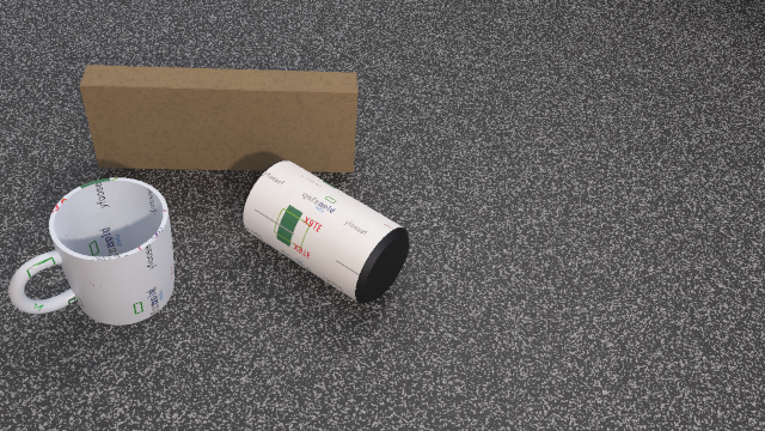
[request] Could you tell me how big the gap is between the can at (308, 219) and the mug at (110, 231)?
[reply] 58 millimeters
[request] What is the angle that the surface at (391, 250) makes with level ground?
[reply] 89 deg
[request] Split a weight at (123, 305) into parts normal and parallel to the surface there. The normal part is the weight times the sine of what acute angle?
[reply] 4 deg
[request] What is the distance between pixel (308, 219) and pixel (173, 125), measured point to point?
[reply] 164 millimeters
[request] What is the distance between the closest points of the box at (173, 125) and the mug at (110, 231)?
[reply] 93 millimeters
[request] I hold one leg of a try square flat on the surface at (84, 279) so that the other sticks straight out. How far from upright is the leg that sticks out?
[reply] 88 deg
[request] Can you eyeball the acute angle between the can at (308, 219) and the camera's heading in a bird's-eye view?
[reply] 57 deg
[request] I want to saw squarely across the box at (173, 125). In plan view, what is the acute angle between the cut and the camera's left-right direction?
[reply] 84 deg
